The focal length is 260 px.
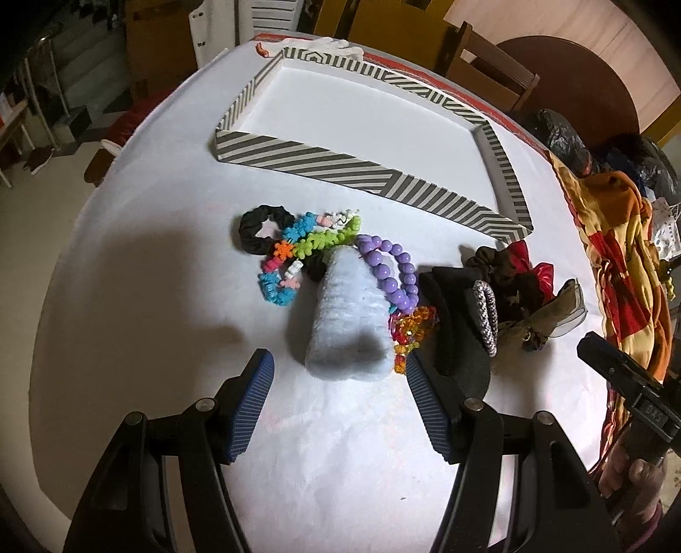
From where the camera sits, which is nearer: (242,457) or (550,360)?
(242,457)

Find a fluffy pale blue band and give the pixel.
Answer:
[347,319]

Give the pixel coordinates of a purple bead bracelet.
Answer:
(392, 268)

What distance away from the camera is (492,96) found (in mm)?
682

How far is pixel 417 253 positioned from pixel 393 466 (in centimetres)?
17.0

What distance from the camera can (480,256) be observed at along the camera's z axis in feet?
0.707

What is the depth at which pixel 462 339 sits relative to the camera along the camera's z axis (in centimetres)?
16.4

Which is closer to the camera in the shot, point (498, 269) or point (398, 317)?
point (398, 317)

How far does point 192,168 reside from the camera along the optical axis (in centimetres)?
18.3

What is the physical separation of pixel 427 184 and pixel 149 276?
0.226m

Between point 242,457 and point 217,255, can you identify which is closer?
point 242,457

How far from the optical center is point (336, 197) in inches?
8.28

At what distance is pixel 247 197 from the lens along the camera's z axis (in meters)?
0.188

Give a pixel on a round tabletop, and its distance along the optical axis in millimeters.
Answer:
[149, 306], 141 millimeters

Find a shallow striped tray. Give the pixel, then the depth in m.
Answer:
(324, 164), 0.192 m

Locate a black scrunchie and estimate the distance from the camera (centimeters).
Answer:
(256, 230), 15.7 centimeters

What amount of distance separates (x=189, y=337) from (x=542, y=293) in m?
0.276

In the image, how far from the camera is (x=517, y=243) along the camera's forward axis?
0.236 m

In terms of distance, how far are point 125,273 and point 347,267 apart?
0.160 metres

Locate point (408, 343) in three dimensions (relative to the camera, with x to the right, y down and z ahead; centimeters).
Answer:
(4.6, 4.0, 17.5)

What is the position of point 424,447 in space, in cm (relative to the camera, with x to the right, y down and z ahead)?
(6.3, 12.1, 16.2)

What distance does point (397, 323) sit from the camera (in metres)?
0.176
